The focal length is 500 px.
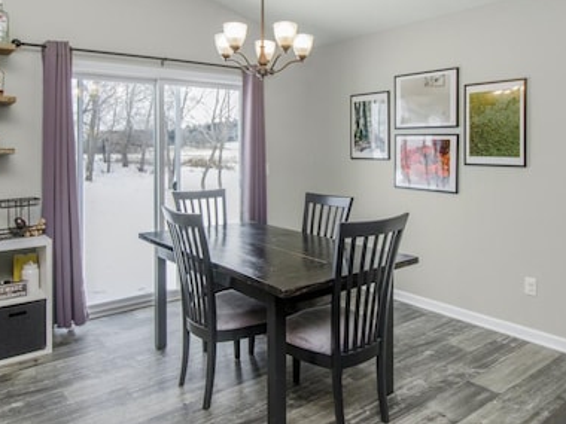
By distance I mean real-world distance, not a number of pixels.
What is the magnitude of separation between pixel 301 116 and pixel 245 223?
1.72 metres

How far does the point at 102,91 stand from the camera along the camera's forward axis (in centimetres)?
405

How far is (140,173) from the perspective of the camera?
4.28 m

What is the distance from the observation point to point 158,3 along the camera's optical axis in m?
4.16

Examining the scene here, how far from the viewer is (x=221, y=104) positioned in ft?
15.4

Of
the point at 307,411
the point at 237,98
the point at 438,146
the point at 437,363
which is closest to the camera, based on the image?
the point at 307,411

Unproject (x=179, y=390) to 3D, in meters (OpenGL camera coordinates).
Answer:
(-0.59, -1.01, -2.83)

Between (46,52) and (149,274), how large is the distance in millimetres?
1958

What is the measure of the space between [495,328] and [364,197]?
5.52 feet

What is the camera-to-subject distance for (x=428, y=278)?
13.7ft

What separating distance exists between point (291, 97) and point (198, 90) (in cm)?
98

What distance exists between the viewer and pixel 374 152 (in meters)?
4.60

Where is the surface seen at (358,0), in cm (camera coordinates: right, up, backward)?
(61, 170, -396)

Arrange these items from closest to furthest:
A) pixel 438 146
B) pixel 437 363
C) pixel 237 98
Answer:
pixel 437 363
pixel 438 146
pixel 237 98

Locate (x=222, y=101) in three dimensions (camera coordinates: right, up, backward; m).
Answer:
(-0.57, 1.05, -4.69)

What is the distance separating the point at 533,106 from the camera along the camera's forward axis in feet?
10.9

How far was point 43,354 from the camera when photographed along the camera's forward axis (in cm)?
334

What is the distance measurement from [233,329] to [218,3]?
3.15 meters

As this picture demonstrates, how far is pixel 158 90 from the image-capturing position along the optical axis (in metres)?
4.26

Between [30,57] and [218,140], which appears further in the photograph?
[218,140]

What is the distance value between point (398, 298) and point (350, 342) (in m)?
2.29

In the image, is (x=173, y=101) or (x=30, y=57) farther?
(x=173, y=101)

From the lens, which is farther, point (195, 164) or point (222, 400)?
point (195, 164)
